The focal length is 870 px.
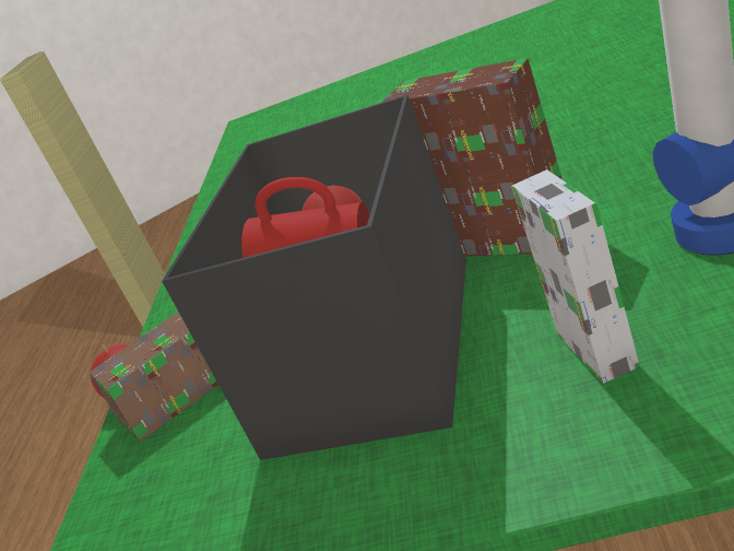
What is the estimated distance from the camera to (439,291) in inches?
34.88

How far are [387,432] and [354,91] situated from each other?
1129mm

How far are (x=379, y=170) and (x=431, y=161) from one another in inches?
2.40

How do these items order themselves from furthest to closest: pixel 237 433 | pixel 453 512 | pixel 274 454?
pixel 237 433 > pixel 274 454 > pixel 453 512

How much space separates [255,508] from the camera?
80.8cm

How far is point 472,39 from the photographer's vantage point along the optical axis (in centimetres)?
182.2

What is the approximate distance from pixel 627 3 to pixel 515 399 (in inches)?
43.56

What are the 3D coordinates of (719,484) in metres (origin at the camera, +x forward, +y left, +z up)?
(0.653, -0.259, -0.154)

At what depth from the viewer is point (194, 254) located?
827mm

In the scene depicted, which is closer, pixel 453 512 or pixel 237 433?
pixel 453 512

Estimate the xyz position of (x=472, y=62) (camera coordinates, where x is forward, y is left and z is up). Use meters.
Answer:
(1.693, -0.203, 0.411)

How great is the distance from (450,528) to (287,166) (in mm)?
485

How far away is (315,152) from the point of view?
39.60 inches

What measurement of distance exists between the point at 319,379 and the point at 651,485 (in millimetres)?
297

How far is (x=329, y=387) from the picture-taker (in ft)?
2.638

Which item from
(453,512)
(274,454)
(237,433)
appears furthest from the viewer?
(237,433)

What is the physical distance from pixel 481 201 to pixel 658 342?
0.281 meters

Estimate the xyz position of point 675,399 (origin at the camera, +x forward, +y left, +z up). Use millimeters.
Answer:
(740, -258, -104)

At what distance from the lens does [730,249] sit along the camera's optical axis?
87.9 cm

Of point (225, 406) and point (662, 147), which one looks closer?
point (662, 147)

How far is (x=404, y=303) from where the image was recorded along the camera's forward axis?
2.461 feet

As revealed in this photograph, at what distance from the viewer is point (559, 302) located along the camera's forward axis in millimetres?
808

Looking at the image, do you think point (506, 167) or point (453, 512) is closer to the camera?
point (453, 512)
